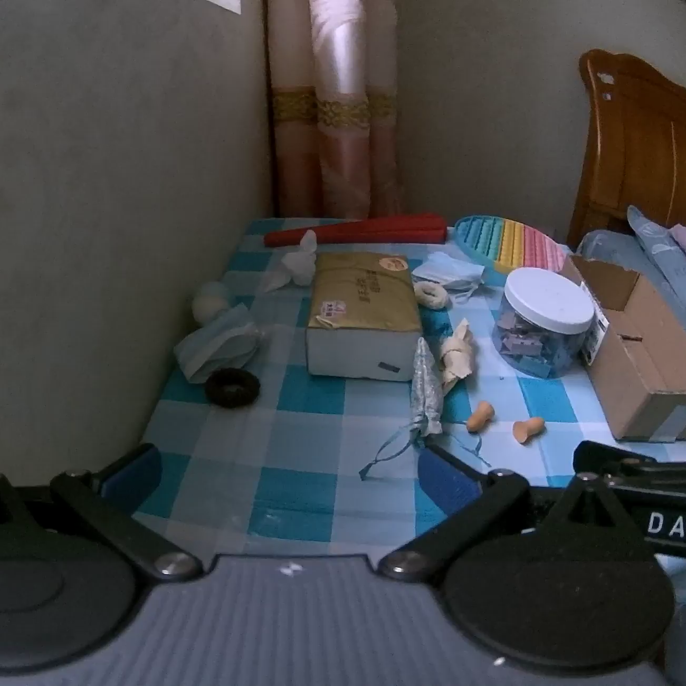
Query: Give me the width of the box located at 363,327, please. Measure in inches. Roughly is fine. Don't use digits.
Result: four inches
